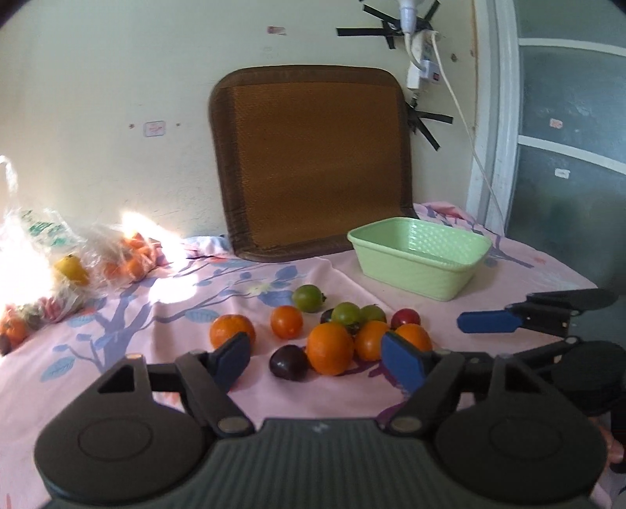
**The orange at <329, 342> vs the dark purple round fruit at <288, 363>: which is smaller in real life?**
the dark purple round fruit

**For a robot that picked up the light green basket at <405, 255>, which way would it carry it to reach the dark purple round fruit at <288, 363>, left or right in the frame?**
left

**Direction in the image for moving the dark purple round fruit at <288, 363> to the light green basket at <405, 255>? Answer up or down.**
up

**Along the camera's depth axis, is the orange at <329, 342> farther or closer than the light green basket at <405, 255>?**
closer

**in the photo, does the orange at <329, 342> have to go down or up to get to the light green basket at <405, 255>?**
up

**Is the light green basket at <405, 255> farther from or closer to the camera than the dark purple round fruit at <288, 363>? State which.**
farther

